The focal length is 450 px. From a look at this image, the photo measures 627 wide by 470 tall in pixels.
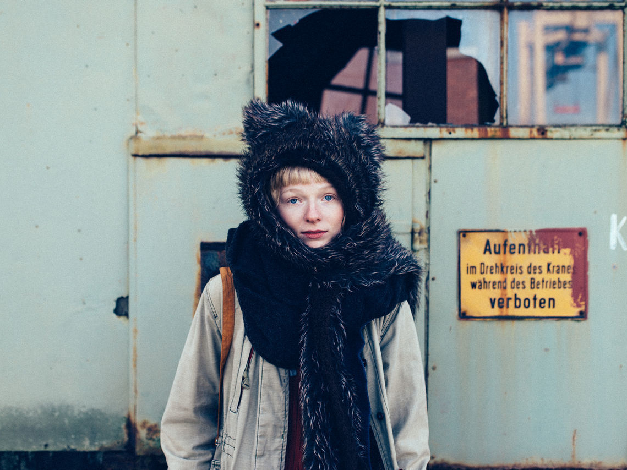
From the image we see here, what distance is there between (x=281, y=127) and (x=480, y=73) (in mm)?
1221

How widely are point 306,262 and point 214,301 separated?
0.32 meters

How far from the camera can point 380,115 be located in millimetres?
2154

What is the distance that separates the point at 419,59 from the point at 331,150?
3.46 ft

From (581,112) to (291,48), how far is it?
1.45 m

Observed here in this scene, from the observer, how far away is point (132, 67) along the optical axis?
2.16 meters

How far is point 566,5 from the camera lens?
2.13m

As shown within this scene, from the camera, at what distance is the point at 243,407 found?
1.32 meters

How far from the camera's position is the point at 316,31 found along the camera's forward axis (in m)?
2.20

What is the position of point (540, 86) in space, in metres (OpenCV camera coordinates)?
(1.11, -0.73, 2.17)

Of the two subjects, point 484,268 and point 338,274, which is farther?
point 484,268

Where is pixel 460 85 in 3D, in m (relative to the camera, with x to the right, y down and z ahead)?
(0.72, -0.73, 2.18)

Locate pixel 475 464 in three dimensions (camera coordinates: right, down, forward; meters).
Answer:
(0.78, 1.10, 2.14)

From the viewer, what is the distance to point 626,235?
82.9 inches

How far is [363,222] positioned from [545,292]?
46.9 inches

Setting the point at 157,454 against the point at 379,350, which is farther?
the point at 157,454

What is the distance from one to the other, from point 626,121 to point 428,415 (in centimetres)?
170

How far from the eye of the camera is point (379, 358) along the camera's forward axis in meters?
1.39

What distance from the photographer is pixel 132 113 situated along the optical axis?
85.3 inches

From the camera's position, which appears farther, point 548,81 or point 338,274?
point 548,81

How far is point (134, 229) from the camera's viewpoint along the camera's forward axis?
215 cm
